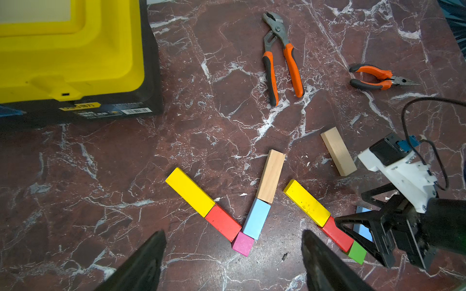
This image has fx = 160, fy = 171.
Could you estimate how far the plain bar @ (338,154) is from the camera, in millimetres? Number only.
325
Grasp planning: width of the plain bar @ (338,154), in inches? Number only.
1.4
